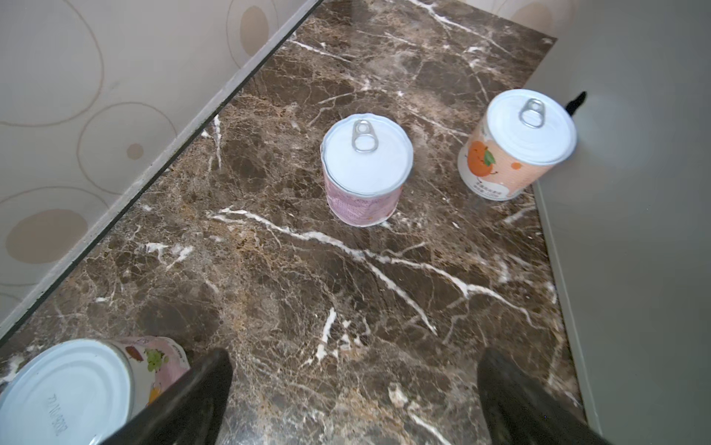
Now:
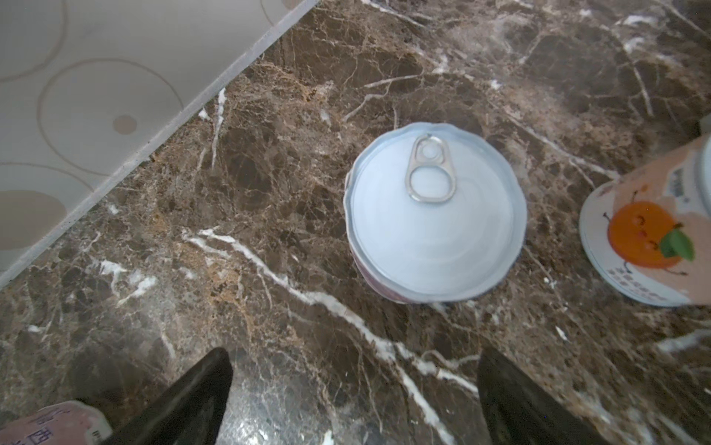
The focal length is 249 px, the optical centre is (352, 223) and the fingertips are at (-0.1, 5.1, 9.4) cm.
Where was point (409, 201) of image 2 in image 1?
[355, 153]
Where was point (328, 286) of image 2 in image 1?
[316, 227]
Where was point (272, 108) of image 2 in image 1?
[256, 124]
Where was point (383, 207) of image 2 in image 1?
[343, 158]
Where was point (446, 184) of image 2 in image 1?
[373, 142]
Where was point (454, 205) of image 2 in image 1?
[378, 152]
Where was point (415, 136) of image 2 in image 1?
[354, 121]
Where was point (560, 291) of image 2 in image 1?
[452, 203]
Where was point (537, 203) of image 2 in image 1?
[433, 158]
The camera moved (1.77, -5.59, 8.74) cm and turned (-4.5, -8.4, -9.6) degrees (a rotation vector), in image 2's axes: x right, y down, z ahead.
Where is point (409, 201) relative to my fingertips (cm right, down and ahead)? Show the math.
Match in image 1: (355, 153)
Lens distortion: small, but non-square pixels can throw off triangulation
Estimated depth: about 10.7 cm
Right of the camera = (x - centre x) * depth / focal length = (409 - 352) * 10.7 / 249 = 2.4 cm
Down from the camera = (y - centre y) * depth / focal length = (201 - 223) * 10.7 / 249 = -0.9 cm
From the fingertips = (right, down, depth) - fingertips = (2.4, -0.9, 10.7) - (-0.1, 5.1, 9.4) = (2.5, -6.0, 1.3) cm
Is that point where the fingertips would close? no
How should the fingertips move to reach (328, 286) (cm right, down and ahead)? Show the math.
Match in image 1: (316, 227)
Lens distortion: small
Corrected for the turn = (316, 227) rotated by (4.5, 8.4, 9.6) degrees = (354, 205)
Shift in y = 205 - 286 = -81 px
Pixels from centre = 205 - 223 = -18 px
Depth = (focal length * move down - pixels from centre * move ahead) / shift = (249 * (-5.59) - (-18) * 8.74) / (-81) = (-1391.91 - (-157.32)) / (-81) = -1234.59 / (-81) = 15.2 cm
Right of the camera: about -1.4 cm
Down from the camera: about 3.6 cm
From the fingertips = (right, down, depth) - fingertips = (-1.4, 3.6, 15.2) - (-0.1, 5.1, 9.4) = (-1.3, -1.5, 5.8) cm
Is that point where the fingertips would close? no
